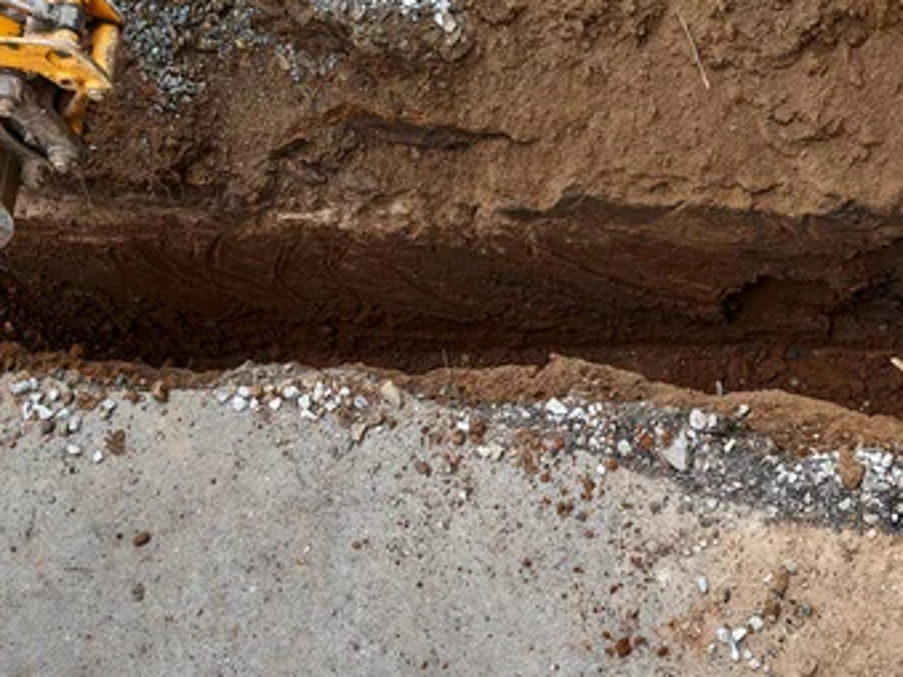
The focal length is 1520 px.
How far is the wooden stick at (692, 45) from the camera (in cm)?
523.0
